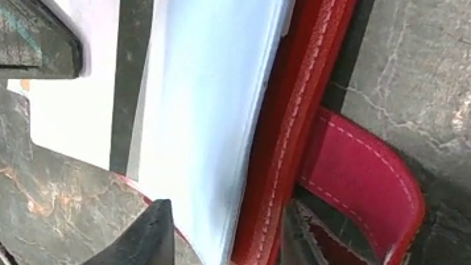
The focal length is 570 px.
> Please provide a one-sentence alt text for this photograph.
A close view from a gripper shows a stitched case-like item with white and pale blue surfaces lying on a grey, marked surface.
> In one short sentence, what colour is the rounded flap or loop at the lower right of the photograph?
The rounded flap or loop is a deep pinkish red.
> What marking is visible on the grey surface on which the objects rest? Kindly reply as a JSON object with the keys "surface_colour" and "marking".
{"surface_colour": "grey", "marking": "irregular, pale, vein-like lines"}
